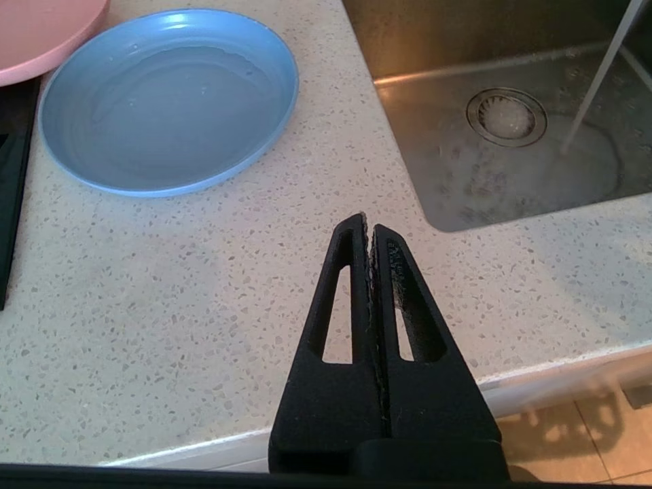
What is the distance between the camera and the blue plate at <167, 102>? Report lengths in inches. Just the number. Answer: 15.0
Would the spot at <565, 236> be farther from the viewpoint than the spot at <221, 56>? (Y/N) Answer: N.
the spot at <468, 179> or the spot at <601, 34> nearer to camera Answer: spot at <468, 179>
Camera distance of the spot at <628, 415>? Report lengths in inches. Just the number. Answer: 42.0
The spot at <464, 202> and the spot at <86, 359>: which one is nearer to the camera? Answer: spot at <86, 359>
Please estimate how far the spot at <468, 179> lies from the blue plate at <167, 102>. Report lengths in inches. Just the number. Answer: 16.0
